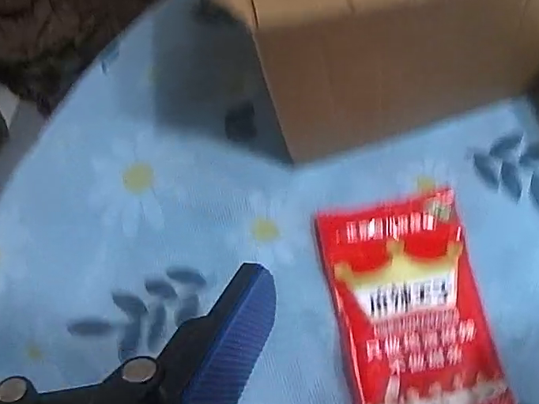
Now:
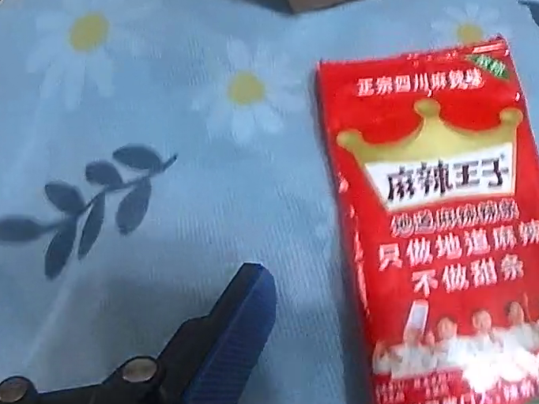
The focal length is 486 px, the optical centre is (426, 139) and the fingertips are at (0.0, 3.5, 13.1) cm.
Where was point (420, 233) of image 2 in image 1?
[393, 332]
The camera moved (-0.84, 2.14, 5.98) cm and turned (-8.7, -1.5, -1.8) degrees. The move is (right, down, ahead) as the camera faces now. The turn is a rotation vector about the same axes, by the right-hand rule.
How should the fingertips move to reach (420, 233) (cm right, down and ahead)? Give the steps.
Same point in image 1: (393, 332)
Lens distortion: too large to triangulate
Depth: about 11.4 cm
Right of the camera = (x - centre x) * depth / focal length = (420 - 426) * 11.4 / 486 = -0.1 cm
Down from the camera = (y - centre y) * depth / focal length = (233 - 139) * 11.4 / 486 = 2.2 cm
Offset = (right, down, depth) - fingertips = (-0.1, 2.2, 11.4) - (0.0, 3.5, 13.1) = (-0.1, -1.3, -1.7) cm
If I closed now, would that point be between the fingertips? maybe
